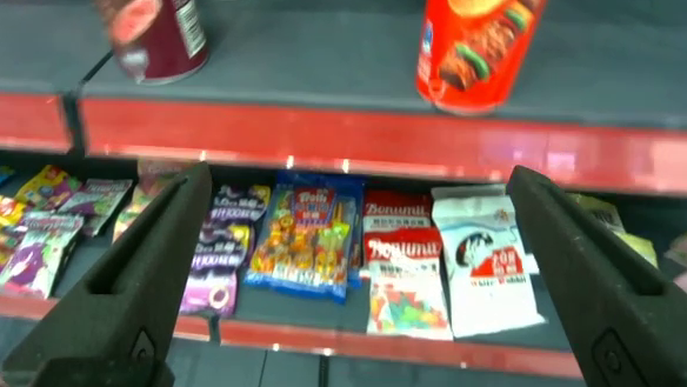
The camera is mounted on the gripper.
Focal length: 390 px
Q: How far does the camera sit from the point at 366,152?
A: about 263 millimeters
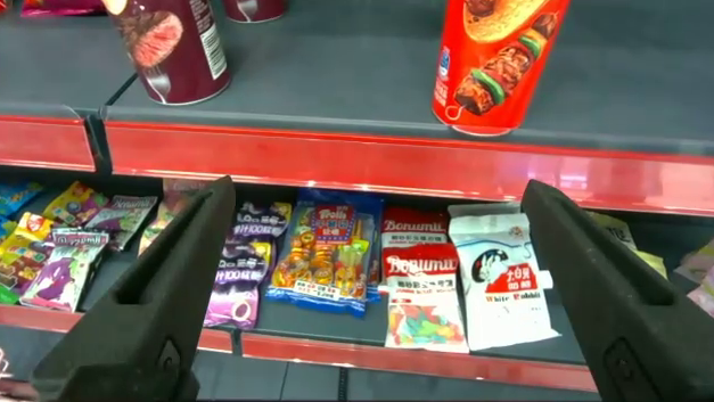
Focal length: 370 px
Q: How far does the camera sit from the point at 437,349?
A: about 559 millimeters
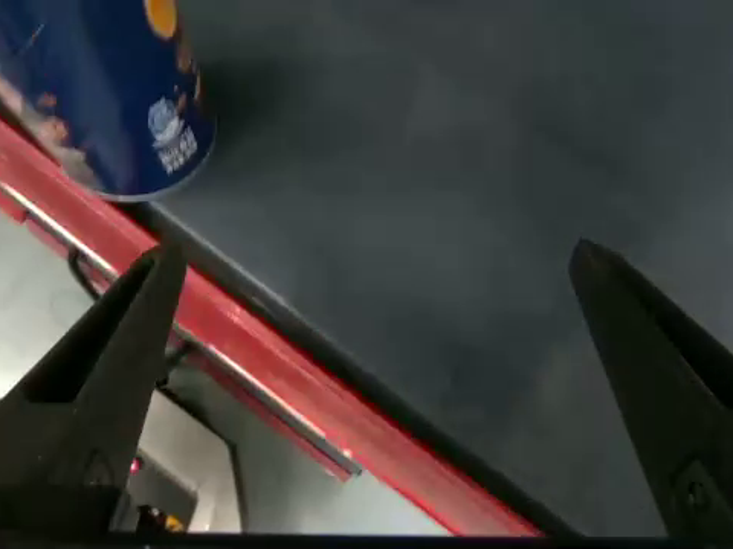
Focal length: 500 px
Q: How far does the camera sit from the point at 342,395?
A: about 185 millimeters
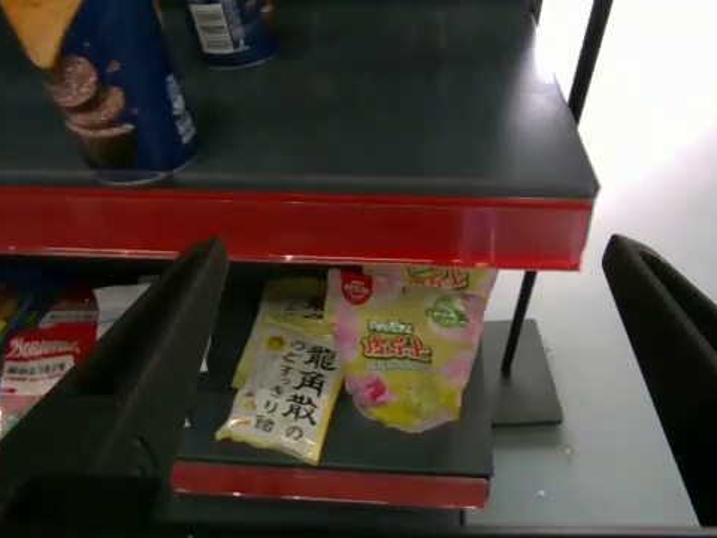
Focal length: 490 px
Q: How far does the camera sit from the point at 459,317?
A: about 491 millimeters
